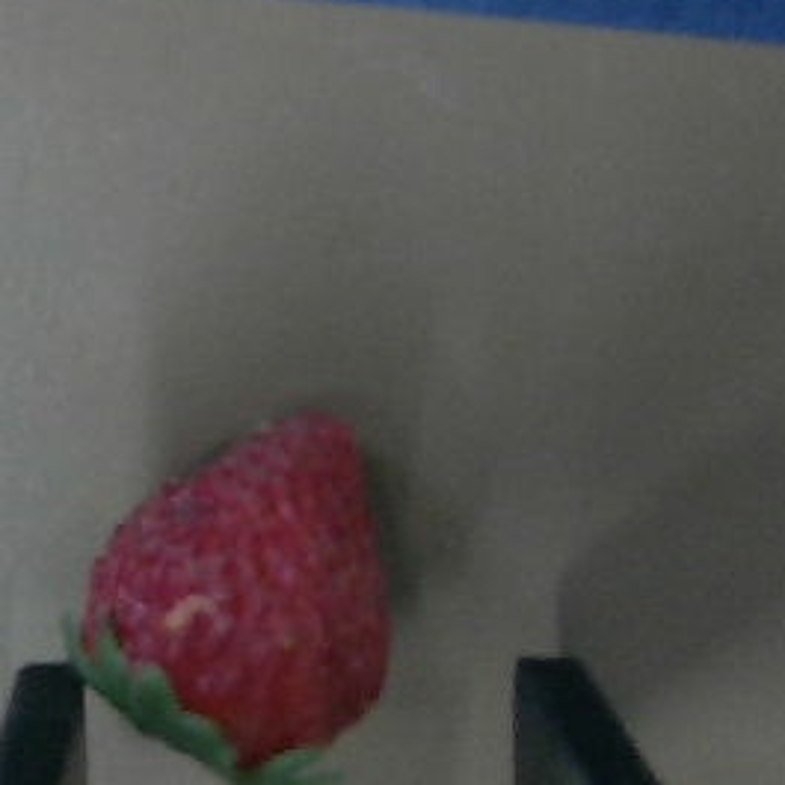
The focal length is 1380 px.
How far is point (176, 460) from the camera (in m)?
0.155
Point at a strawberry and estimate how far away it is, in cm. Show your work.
Location: (232, 632)
Endpoints: (171, 744), (350, 429)
Size in the image = √((350 − 171)² + (744 − 429)²) = 362 px
Real size ≈ 3.8 cm
Distance from the camera = focal length × real size / size in the image = 1380 × 3.8 / 362 = 14.5 cm
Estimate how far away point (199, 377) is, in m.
0.152
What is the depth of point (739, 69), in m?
0.140
